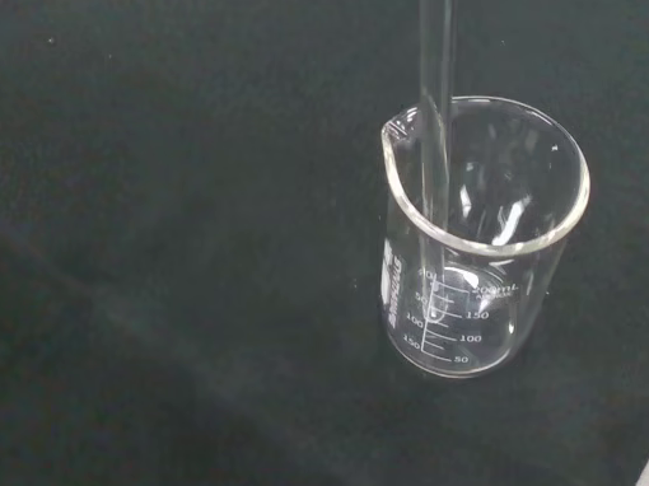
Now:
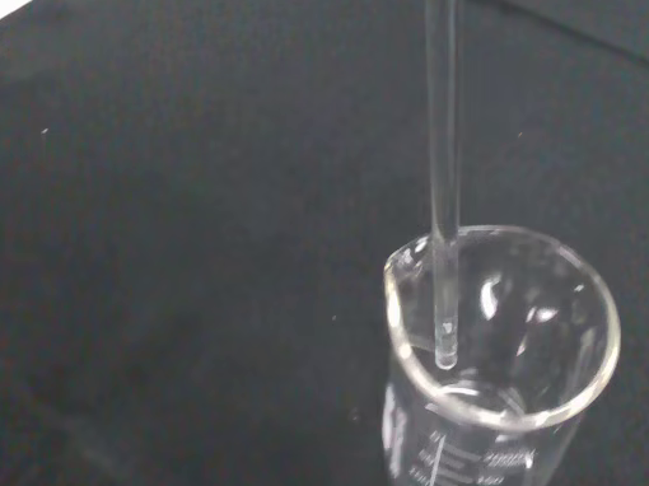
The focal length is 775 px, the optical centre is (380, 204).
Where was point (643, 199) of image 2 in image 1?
[618, 97]
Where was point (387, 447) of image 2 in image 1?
[385, 300]
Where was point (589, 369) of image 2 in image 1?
[564, 209]
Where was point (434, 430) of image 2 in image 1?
[428, 268]
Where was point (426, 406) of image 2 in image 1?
[422, 243]
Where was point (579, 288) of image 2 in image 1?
[555, 147]
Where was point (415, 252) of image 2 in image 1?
[406, 122]
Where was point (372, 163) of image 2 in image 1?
[364, 67]
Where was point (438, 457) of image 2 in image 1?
[432, 294]
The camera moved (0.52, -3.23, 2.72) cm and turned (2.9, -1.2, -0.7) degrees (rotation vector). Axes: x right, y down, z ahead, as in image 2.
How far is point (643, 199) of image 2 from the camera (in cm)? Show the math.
In image 1: (618, 97)
Lens distortion: small
Without the rotation = (618, 97) rotated by (-2.9, 1.2, 0.7) degrees = (636, 139)
Disparity in y = 139 - 199 = -60 px
Pixels from centre = 139 - 204 = -65 px
Depth = (focal length * move down - pixels from centre * move ahead) / disparity = (775 * (-3.23) - (-65) * 2.72) / (-60) = (-2503.25 - (-176.8)) / (-60) = -2326.45 / (-60) = 38.8 cm
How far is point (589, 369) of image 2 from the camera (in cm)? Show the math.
In image 1: (564, 209)
Lens distortion: small
Without the rotation = (564, 209) rotated by (-2.9, 1.2, 0.7) degrees = (581, 251)
Disparity in y = 251 - 369 = -118 px
Pixels from centre = 251 - 204 = 47 px
Depth = (focal length * move down - pixels from centre * move ahead) / disparity = (775 * (-3.23) - 47 * 2.72) / (-118) = (-2503.25 - 127.84) / (-118) = -2631.09 / (-118) = 22.3 cm
